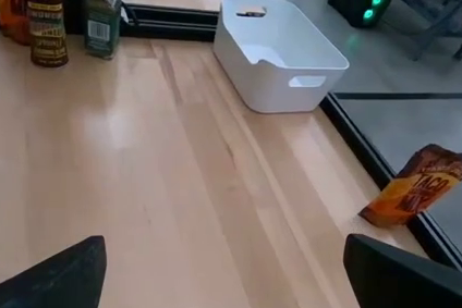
> Would a rightward motion of the gripper carry it away from the taco seasoning packet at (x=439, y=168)?
no
> Is it true that advancing the gripper 7.3 inches would make its fingertips overshoot the taco seasoning packet?
no
